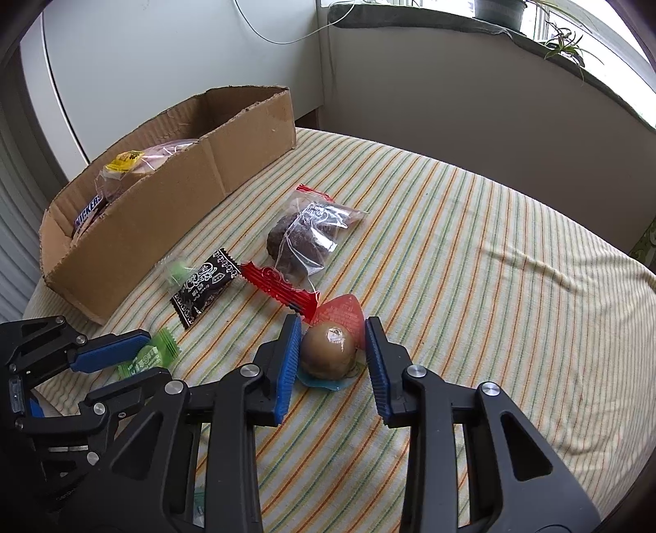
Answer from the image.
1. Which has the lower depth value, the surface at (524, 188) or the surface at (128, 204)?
surface at (128, 204)
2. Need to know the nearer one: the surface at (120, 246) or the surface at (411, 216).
surface at (120, 246)
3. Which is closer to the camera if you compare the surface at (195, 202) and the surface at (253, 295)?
surface at (253, 295)
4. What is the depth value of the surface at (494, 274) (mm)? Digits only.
139
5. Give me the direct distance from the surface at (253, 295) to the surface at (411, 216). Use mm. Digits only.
119
